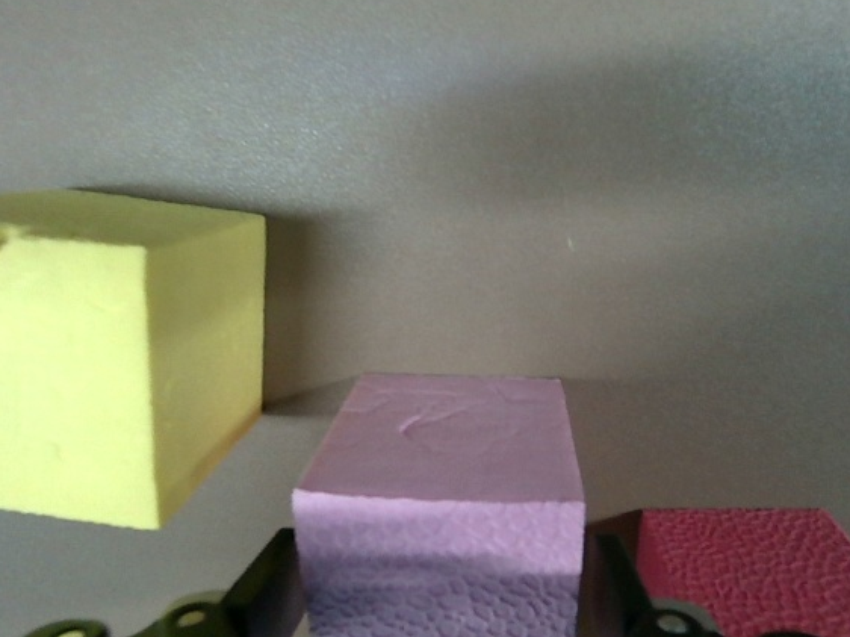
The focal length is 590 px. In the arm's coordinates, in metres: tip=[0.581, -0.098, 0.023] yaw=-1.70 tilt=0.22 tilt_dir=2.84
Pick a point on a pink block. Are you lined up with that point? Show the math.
Pink block: pixel (439, 586)
Going straight down, the gripper lands at: (448, 571)
Offset right in the image ~ 0.002 m
Offset up in the image ~ 0.023 m, ignoring height (the point only appears below the landing spot because of the viewpoint)
Image right, in the arm's axes = (cos(yaw), sin(yaw)) = (cos(-1.70), sin(-1.70)) = (-0.129, -0.992)
Image up, in the arm's axes = (-sin(yaw), cos(yaw)) = (0.992, -0.129)
Move = offset right * image right + offset up * image up = 0.002 * (-0.129, -0.992) + 0.023 * (0.992, -0.129) = (0.023, -0.005) m
Goal = tip + move = (0.581, -0.098) + (0.023, -0.005) = (0.604, -0.103) m
Distance to move = sqrt(0.023**2 + (-0.005)**2) = 0.024 m
Lined up (within 0.02 m)? 0.024 >= 0.02, so no
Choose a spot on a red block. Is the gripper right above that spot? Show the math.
Red block: pixel (784, 586)
Going straight down, the gripper lands at: (448, 571)
Offset right in the image ~ 0.091 m
Offset up in the image ~ -0.001 m
Image right, in the arm's axes = (cos(yaw), sin(yaw)) = (cos(-1.70), sin(-1.70)) = (-0.129, -0.992)
Image up, in the arm's axes = (-sin(yaw), cos(yaw)) = (0.992, -0.129)
Move = offset right * image right + offset up * image up = 0.091 * (-0.129, -0.992) + (-0.001) * (0.992, -0.129) = (-0.013, -0.090) m
Goal = tip + move = (0.581, -0.098) + (-0.013, -0.090) = (0.568, -0.188) m
Distance to move = sqrt((-0.013)**2 + (-0.090)**2) = 0.091 m
Lined up (within 0.02 m)? 0.091 >= 0.02, so no
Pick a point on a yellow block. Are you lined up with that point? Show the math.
Yellow block: pixel (118, 359)
Going straight down, the gripper lands at: (448, 571)
Offset right in the image ~ -0.059 m
Offset up in the image ~ 0.073 m
Image right, in the arm's axes = (cos(yaw), sin(yaw)) = (cos(-1.70), sin(-1.70)) = (-0.129, -0.992)
Image up, in the arm's axes = (-sin(yaw), cos(yaw)) = (0.992, -0.129)
Move = offset right * image right + offset up * image up = -0.059 * (-0.129, -0.992) + 0.073 * (0.992, -0.129) = (0.080, 0.049) m
Goal = tip + move = (0.581, -0.098) + (0.080, 0.049) = (0.661, -0.049) m
Distance to move = sqrt(0.080**2 + 0.049**2) = 0.094 m
Lined up (within 0.02 m)? 0.094 >= 0.02, so no
